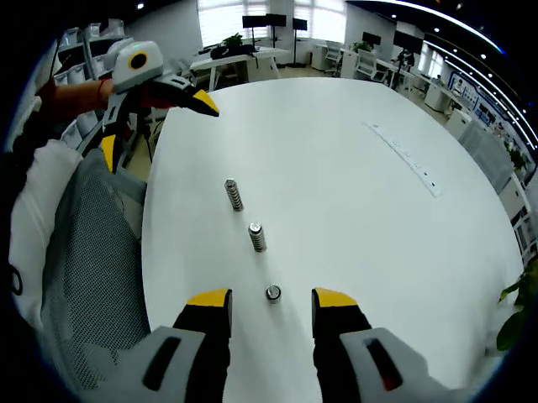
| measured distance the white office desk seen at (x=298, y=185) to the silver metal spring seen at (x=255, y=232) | 5.4 inches |
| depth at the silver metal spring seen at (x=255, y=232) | 7.4 inches |
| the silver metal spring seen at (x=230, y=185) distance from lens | 8.8 inches |
